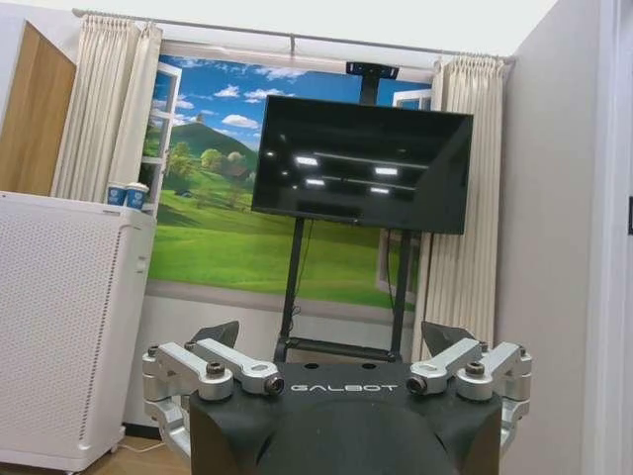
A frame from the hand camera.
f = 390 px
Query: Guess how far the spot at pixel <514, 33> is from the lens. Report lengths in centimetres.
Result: 188.0 cm.
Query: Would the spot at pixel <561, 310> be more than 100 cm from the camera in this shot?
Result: yep
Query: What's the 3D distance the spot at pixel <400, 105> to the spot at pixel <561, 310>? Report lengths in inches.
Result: Approximately 49.0 in.
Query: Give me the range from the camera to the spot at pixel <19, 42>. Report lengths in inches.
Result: I'd estimate 62.3 in.
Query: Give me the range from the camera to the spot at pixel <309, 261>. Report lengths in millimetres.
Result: 1955 mm from the camera.
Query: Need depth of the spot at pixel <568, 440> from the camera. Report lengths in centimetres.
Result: It's roughly 125.4 cm from the lens.
